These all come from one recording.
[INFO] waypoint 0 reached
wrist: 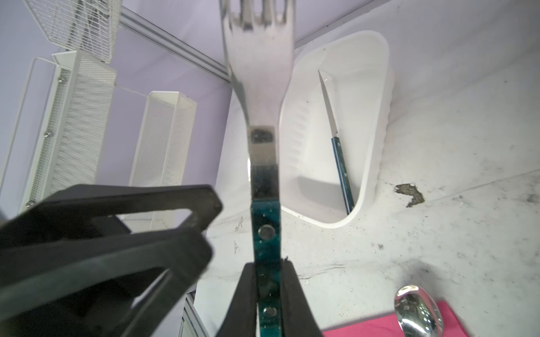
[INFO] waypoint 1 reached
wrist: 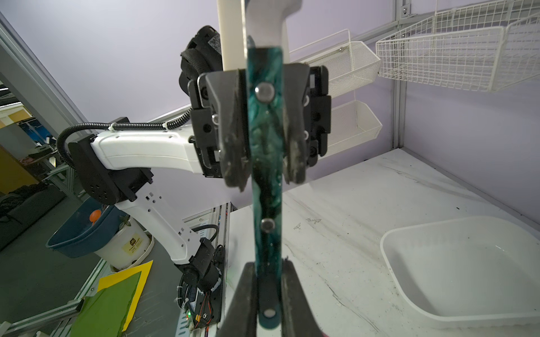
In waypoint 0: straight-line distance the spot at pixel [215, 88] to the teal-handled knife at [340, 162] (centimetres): 52.6
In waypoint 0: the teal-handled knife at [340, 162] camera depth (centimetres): 28.7
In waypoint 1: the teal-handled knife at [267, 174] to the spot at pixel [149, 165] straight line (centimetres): 30.0
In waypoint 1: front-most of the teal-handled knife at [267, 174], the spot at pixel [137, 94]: teal-handled knife at [267, 174]
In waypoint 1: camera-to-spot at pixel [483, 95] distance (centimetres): 44.2
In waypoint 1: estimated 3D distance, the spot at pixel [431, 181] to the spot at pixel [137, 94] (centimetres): 92.6
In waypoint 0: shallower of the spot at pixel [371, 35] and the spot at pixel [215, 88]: spot at pixel [371, 35]
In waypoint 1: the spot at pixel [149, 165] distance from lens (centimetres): 30.3
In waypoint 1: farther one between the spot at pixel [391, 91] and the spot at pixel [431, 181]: spot at pixel [391, 91]
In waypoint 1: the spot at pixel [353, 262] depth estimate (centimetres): 46.2
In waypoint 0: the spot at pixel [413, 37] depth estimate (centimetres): 25.9
